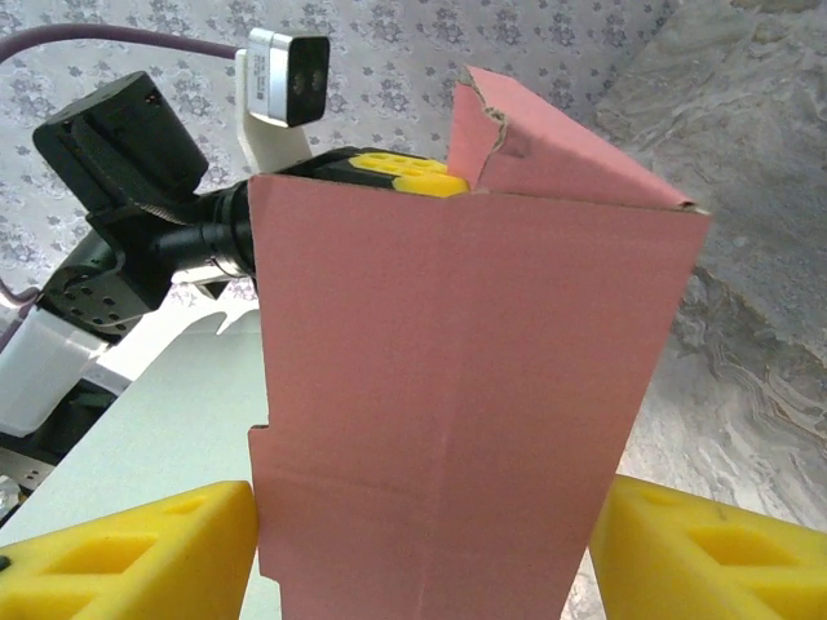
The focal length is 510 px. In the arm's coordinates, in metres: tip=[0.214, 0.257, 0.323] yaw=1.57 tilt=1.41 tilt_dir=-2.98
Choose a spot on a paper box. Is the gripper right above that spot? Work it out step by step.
Paper box: at (463, 345)
Going straight down, the gripper lands at: (420, 501)
Gap right in the image ≈ 0.029 m
Gap up in the image ≈ 0.005 m
Image right, in the arm's axes = (cos(yaw), sin(yaw)) = (cos(1.57), sin(1.57)) = (0.001, 1.000)
Image up, in the arm's axes = (-sin(yaw), cos(yaw)) = (-1.000, 0.001)
Move = gap right × image right + gap up × image up = 0.029 × (0.001, 1.000) + 0.005 × (-1.000, 0.001) = (-0.005, 0.029) m
New position = tip + move = (0.214, 0.257) + (-0.005, 0.029) = (0.209, 0.286) m
Distance to move = √((-0.005)² + 0.029²) = 0.029 m
Lined up (within 0.02 m)? 0.029 ≥ 0.02, so no
